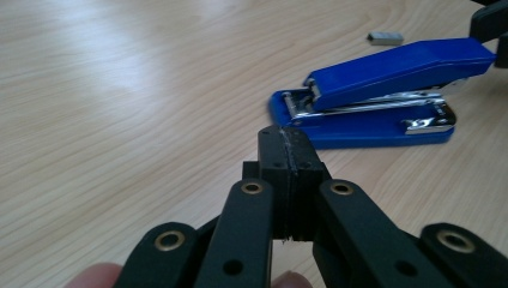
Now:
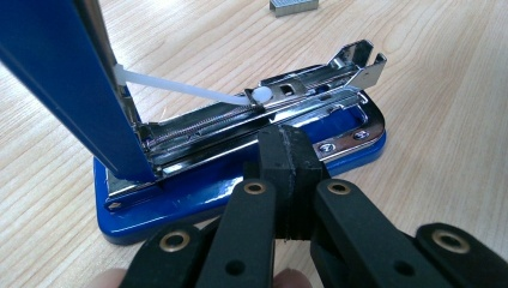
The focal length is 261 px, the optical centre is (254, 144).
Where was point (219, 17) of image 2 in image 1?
[331, 36]
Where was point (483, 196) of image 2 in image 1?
out of view
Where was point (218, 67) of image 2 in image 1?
hidden
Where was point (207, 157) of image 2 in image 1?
[353, 109]
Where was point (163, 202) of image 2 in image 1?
[320, 129]
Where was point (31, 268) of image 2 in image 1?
[237, 148]
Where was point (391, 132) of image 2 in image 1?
[453, 130]
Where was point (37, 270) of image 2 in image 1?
[241, 150]
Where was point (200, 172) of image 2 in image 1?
[341, 119]
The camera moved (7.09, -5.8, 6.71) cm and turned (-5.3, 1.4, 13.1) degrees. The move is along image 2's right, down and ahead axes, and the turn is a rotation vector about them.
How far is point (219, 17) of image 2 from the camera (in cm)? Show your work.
Same point in image 1: (331, 36)
Lens distortion: small
Without the rotation = (331, 36) rotated by (5.3, -1.4, -13.1) degrees = (297, -7)
Parallax in x = 297 − 219 = 78 px
Pixels from centre = 297 − 254 = 43 px
Depth = (focal length × move right − pixels from centre × move ahead) ÷ parallax = (261 × 7.09 − 43 × 6.71) ÷ 78 = (1850.49 − 288.53) ÷ 78 = 1561.96 ÷ 78 = 20.0 cm
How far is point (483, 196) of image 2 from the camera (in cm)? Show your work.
Same point in image 1: out of view, so can't triangulate
Estimated depth ≈ 11.5 cm
